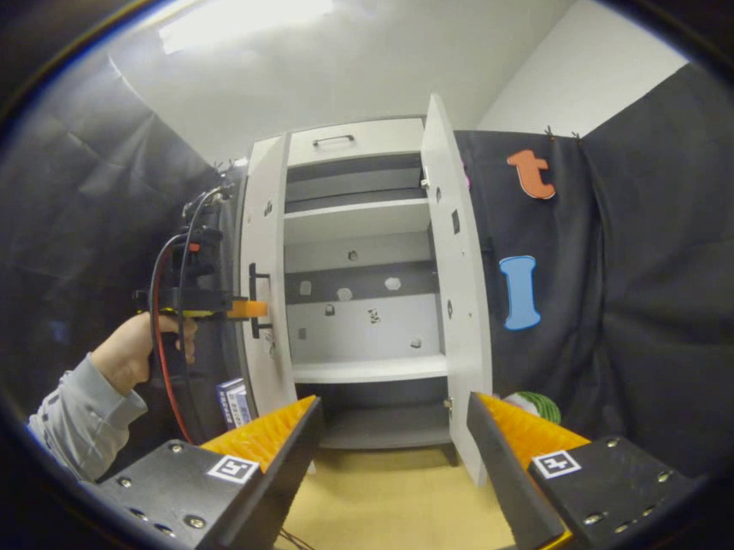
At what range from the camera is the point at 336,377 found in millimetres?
571

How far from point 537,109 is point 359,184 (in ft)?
4.11

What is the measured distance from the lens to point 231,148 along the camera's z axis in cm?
189.3

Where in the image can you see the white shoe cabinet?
[357, 139]

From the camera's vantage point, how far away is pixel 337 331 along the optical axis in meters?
0.81

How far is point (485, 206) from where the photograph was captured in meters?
0.84

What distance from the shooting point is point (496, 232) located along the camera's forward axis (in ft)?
2.68

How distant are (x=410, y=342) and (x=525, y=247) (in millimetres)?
521

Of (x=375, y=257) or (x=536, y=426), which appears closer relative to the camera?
(x=536, y=426)

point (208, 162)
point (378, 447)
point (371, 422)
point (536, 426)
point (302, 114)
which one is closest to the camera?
point (536, 426)

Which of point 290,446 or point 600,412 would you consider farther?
point 600,412

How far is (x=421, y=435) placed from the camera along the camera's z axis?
58.2cm

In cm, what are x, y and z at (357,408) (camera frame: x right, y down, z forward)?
(-4.0, 50.0, 80.6)

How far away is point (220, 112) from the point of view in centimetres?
144.8

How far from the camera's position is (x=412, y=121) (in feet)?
2.02

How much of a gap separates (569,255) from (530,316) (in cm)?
28.2

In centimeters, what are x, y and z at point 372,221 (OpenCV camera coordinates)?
(1.2, -15.5, 68.7)

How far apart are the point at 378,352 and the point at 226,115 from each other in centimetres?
206.8
